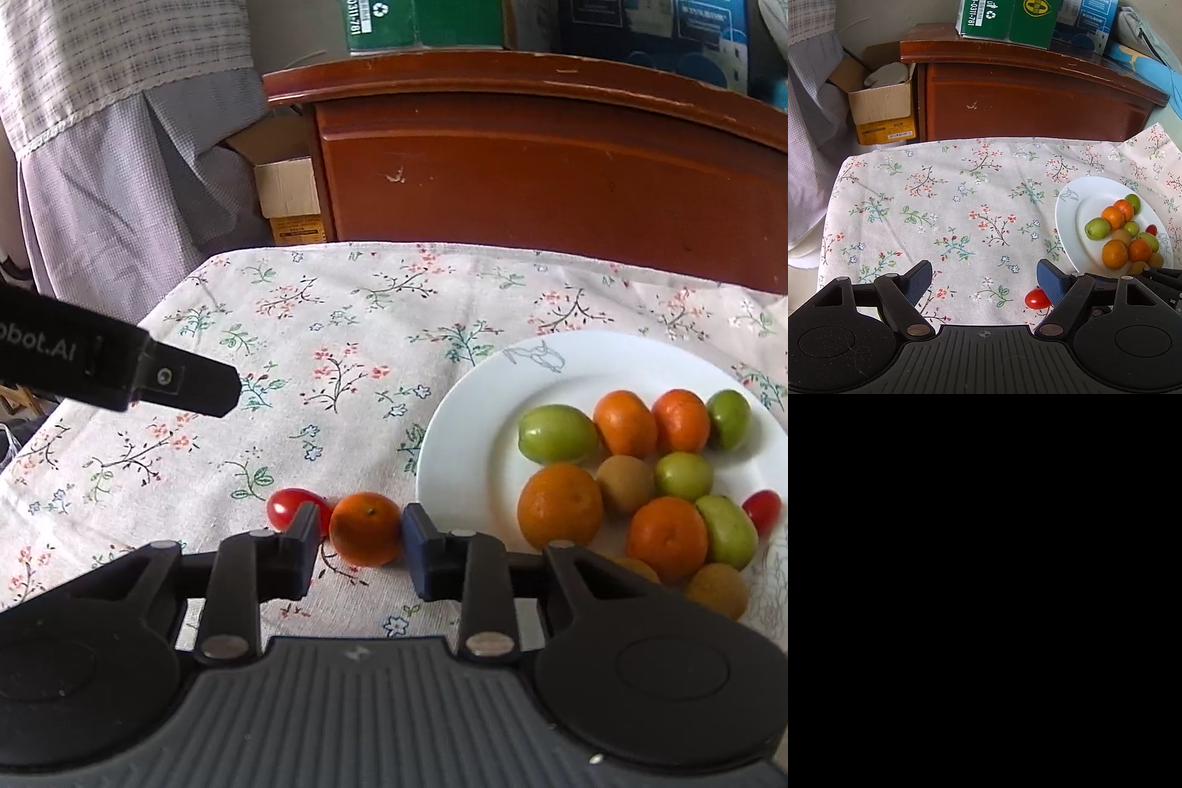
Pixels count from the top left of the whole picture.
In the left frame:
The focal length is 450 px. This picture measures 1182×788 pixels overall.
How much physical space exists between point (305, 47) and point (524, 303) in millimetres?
648

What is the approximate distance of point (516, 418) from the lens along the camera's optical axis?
0.21 meters

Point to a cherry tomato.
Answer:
(287, 509)

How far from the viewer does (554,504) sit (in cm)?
15.0

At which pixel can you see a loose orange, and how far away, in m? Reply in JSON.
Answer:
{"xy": [365, 527], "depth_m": 0.135}

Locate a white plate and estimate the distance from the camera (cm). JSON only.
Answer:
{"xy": [459, 459], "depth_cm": 19.4}

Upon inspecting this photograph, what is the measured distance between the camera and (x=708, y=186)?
0.783 ft

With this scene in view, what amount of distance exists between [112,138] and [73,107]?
7.2 centimetres

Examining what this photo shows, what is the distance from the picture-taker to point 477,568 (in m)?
0.08

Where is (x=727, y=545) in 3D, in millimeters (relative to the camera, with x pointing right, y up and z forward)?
(130, -56, 132)

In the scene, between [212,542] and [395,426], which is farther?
[395,426]

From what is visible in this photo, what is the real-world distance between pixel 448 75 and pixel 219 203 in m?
0.35

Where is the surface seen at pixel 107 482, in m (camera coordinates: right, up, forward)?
(-0.159, -0.049, 0.212)

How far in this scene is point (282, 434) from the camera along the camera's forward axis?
232 mm

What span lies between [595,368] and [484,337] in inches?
2.86

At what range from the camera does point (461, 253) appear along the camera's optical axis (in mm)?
341

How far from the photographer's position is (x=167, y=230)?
46.2 cm

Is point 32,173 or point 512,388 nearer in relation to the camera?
point 512,388

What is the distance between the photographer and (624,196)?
0.897 ft

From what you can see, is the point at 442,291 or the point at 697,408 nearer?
the point at 697,408
